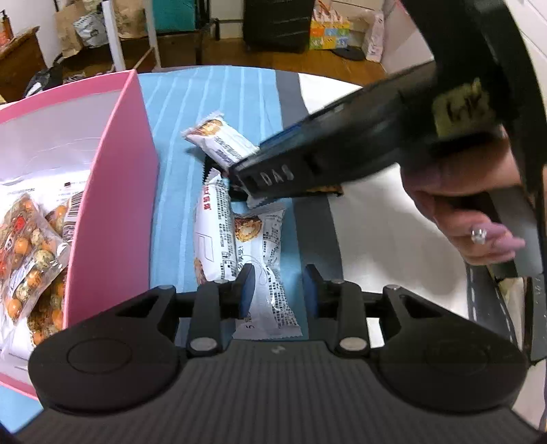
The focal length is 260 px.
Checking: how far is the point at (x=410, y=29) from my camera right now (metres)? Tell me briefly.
Estimated at 0.91 m.
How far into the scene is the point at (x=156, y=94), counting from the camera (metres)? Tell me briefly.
Maybe 0.28 m.
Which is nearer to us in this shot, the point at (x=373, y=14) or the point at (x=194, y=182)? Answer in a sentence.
The point at (x=194, y=182) is nearer.
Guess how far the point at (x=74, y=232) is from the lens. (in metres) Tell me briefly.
About 0.08 m.
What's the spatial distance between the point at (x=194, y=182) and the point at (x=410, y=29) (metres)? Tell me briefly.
Best guess: 1.35 m.
